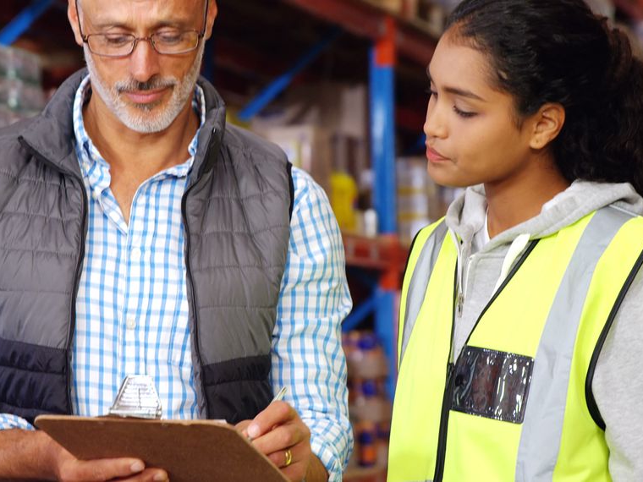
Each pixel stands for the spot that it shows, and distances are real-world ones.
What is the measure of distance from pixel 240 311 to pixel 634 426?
626 mm

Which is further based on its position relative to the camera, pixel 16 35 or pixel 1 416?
pixel 16 35

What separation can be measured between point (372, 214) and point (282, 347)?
2.52 m

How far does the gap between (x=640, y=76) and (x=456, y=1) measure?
3.10 metres

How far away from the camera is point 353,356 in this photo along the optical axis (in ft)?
14.2

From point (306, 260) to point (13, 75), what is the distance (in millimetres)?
1501

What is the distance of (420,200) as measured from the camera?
474 centimetres

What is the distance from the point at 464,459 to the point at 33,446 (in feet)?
2.11

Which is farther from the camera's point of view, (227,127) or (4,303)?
(227,127)

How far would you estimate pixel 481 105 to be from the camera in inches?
69.7

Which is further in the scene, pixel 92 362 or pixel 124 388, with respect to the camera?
pixel 92 362

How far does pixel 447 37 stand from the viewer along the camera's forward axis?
1852mm

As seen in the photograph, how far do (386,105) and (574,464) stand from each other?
296 cm

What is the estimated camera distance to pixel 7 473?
1.62m

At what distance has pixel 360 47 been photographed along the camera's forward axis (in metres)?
5.24

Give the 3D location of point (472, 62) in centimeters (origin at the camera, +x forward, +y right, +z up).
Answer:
(178, 24, 29)

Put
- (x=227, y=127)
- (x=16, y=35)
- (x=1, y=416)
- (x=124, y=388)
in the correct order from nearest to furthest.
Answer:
1. (x=124, y=388)
2. (x=1, y=416)
3. (x=227, y=127)
4. (x=16, y=35)

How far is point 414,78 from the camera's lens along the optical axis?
5824mm

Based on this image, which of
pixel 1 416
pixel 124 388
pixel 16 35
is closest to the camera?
pixel 124 388

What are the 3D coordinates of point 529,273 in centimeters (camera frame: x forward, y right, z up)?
(173, 33, -5)

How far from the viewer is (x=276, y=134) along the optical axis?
4174 mm

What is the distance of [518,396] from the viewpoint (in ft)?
5.45

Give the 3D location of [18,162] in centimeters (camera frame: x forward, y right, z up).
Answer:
(179, -50, 13)
